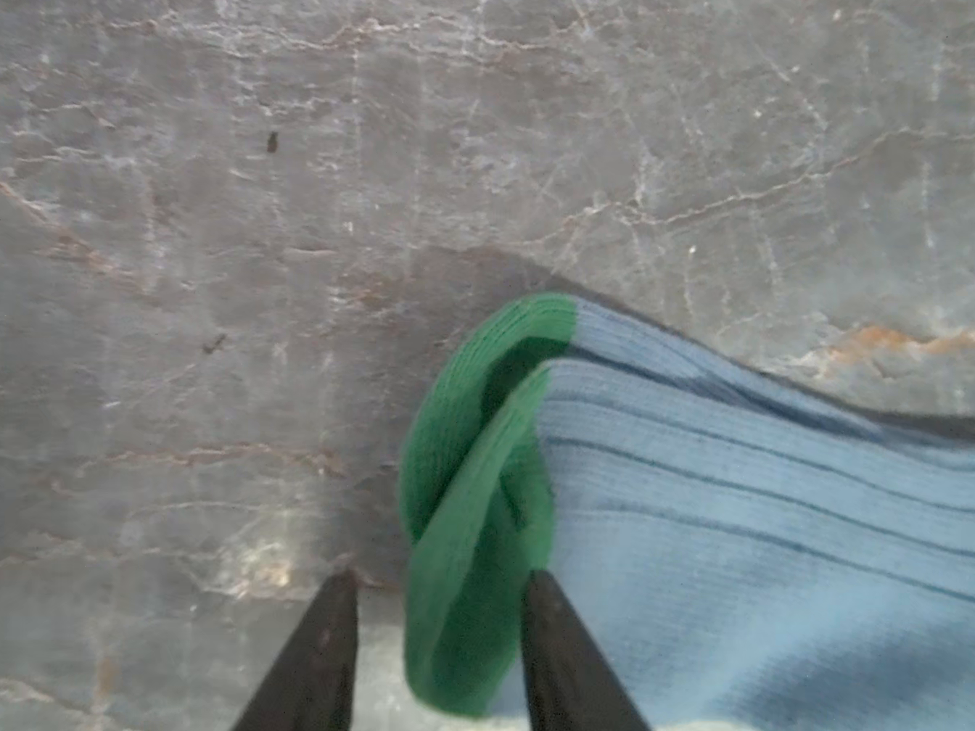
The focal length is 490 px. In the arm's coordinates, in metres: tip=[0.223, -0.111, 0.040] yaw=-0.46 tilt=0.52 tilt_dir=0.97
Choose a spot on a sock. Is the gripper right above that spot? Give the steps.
Sock: at (830, 578)
Going straight down, the gripper lands at: (419, 542)
Offset right in the image ≈ 0.105 m
Offset up in the image ≈ -0.008 m
Image right, in the arm's axes = (cos(yaw), sin(yaw)) = (cos(-0.46), sin(-0.46)) = (0.896, -0.444)
Image up, in the arm's axes = (-sin(yaw), cos(yaw)) = (0.444, 0.896)
Move = offset right * image right + offset up * image up = 0.105 * (0.896, -0.444) + (-0.008) * (0.444, 0.896) = (0.091, -0.054) m
New position = tip + move = (0.223, -0.111) + (0.091, -0.054) = (0.314, -0.165) m
Length of the move = sqrt(0.091^2 + (-0.054)^2) = 0.106 m
Lined up (within 0.02 m)? 0.106 >= 0.02, so no
